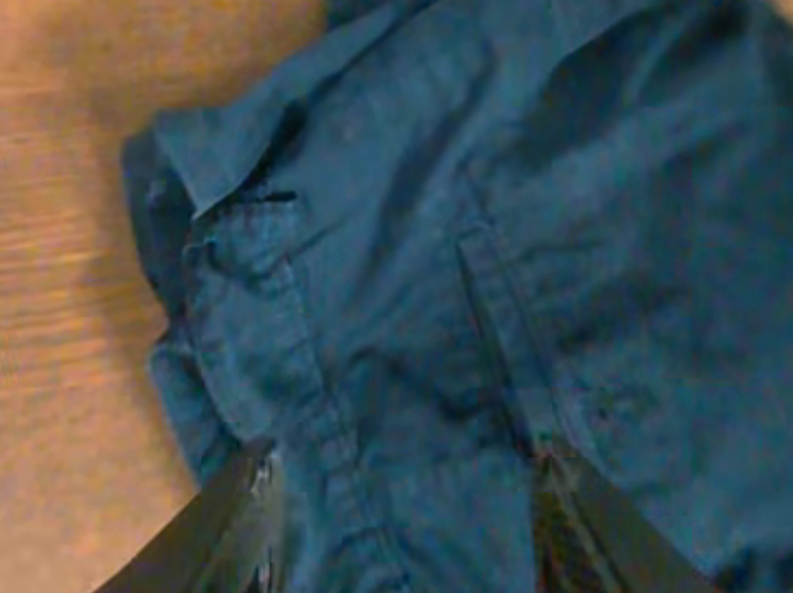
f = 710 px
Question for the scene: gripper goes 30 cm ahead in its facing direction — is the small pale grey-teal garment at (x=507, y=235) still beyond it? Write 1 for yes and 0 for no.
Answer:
0
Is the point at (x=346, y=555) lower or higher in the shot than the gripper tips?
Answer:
The point at (x=346, y=555) is lower in the shot.
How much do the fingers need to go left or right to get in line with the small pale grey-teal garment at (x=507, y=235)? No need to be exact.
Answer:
That's 4 cm to the right.
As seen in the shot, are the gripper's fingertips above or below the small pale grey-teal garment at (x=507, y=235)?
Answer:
The gripper's fingertips appear below the small pale grey-teal garment at (x=507, y=235) in the shot.
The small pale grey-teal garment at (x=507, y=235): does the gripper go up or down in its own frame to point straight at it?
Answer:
Shift down.
